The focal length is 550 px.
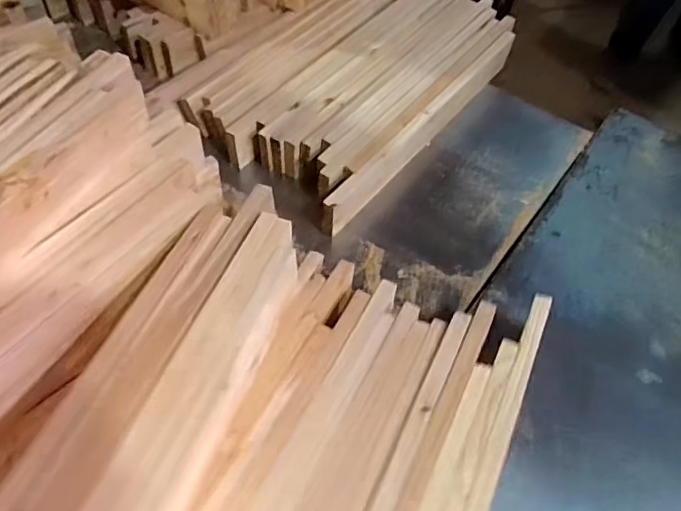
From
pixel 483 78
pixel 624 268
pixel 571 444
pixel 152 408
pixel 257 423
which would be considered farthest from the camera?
pixel 483 78

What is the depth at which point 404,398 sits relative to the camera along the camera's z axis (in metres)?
0.558

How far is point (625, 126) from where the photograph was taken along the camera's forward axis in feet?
3.218

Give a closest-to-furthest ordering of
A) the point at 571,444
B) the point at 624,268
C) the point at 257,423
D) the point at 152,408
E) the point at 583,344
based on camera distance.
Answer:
the point at 152,408 < the point at 257,423 < the point at 571,444 < the point at 583,344 < the point at 624,268

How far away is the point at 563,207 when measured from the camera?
84.2 centimetres

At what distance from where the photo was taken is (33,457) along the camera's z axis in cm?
42.9

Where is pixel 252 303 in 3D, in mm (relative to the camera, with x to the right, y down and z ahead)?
(-87, 48, 542)

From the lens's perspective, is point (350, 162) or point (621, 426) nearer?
point (621, 426)

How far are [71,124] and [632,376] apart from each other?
0.720 meters

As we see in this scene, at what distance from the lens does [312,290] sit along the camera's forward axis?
0.639 metres

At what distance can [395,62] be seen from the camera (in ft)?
3.045

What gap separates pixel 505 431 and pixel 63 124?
0.553 meters

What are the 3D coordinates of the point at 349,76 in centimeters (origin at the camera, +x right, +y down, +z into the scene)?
(1.5, -29.2, 90.1)

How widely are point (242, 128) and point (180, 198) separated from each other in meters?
0.230

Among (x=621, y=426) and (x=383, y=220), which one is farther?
(x=383, y=220)

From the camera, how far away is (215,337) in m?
0.514

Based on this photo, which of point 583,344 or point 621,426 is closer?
point 621,426

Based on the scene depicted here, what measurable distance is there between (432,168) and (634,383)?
1.369ft

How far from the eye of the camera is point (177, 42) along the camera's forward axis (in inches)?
36.59

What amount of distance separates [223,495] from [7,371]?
228mm

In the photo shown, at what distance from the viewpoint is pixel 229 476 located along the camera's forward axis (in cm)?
49.6

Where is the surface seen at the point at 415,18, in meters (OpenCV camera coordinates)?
(0.138, -0.437, 1.015)

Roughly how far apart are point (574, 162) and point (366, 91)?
1.190 feet
